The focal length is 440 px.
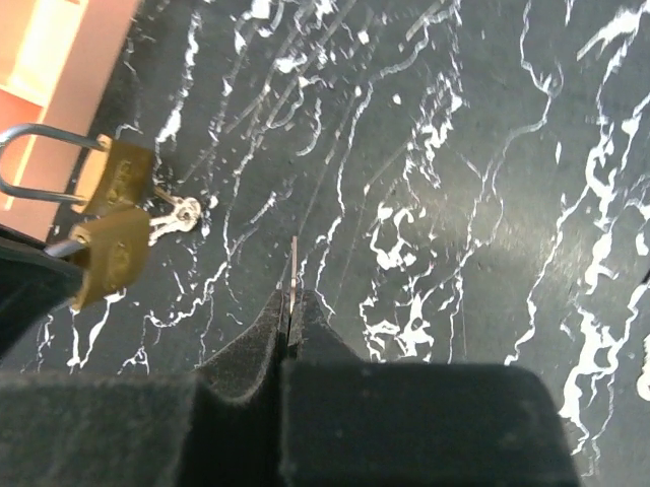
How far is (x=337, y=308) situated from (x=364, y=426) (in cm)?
26.7

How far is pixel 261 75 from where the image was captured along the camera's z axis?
1.026 ft

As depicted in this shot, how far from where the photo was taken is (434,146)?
28.1 cm

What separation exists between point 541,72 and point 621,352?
170 mm

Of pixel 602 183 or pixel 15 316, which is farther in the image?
pixel 602 183

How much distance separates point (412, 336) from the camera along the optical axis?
0.930ft

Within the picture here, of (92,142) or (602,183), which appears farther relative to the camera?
(92,142)

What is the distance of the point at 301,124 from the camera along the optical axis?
0.304 metres

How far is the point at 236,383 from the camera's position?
0.238 ft

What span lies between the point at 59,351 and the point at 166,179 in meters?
0.173

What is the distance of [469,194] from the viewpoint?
0.275 meters

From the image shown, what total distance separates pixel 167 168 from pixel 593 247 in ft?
0.958

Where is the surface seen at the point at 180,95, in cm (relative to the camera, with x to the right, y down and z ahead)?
(-10.9, -11.1, 33.0)

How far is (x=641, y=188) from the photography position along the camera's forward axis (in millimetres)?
251

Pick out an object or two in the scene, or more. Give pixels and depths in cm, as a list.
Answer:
- key (294, 259): 30.3 cm

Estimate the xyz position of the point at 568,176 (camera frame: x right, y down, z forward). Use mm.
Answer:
(143, -40, 261)

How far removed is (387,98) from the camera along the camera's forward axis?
0.950 ft

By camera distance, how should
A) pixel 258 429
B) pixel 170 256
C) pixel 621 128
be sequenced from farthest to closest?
pixel 170 256
pixel 621 128
pixel 258 429
